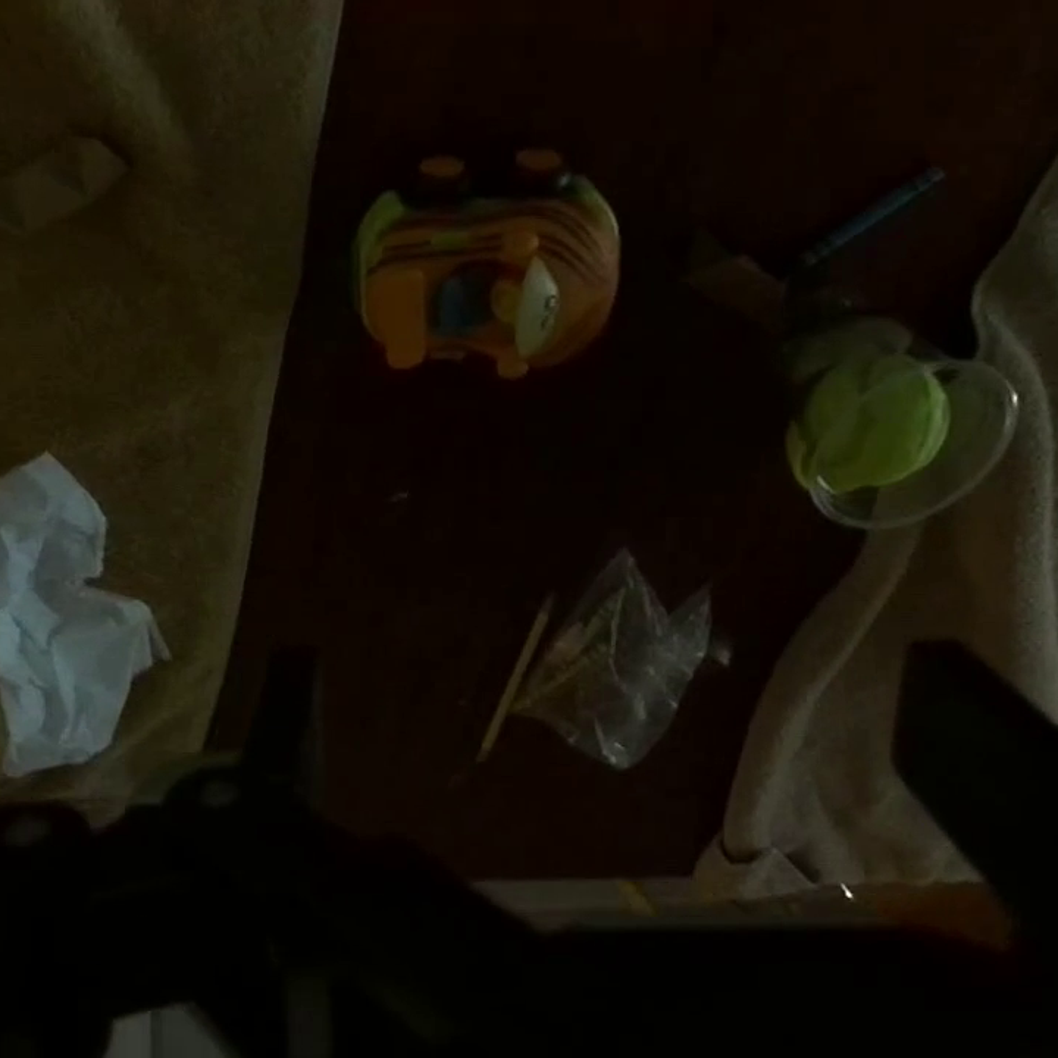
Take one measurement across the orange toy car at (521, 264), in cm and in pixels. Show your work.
Actual size: about 11.5 cm
Edge pixels: (356, 270), (618, 261)
Apparent size = sqrt((618 - 356)^2 + (270 - 261)^2) = 262 px
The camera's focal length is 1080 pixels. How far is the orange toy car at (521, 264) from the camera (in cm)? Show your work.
Distance = focal length * actual size / apparent size = 1080 * 11.5 / 262 = 47.4 cm
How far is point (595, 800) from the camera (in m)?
0.847
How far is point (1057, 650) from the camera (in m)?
0.780
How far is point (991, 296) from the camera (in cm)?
57.1
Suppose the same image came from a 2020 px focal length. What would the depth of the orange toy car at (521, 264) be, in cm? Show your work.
Distance = focal length * actual size / apparent size = 2020 * 11.5 / 262 = 88.7 cm
